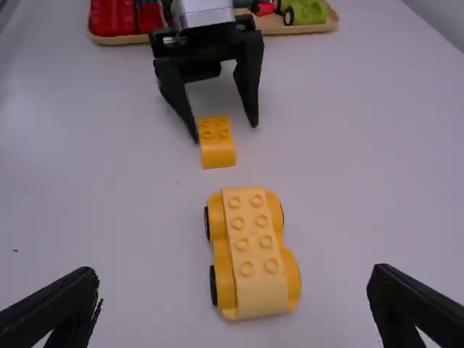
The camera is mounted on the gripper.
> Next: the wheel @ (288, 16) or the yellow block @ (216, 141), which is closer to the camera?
yellow block
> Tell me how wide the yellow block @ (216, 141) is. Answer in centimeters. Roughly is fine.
3
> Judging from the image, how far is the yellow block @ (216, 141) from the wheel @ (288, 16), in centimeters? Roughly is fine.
28
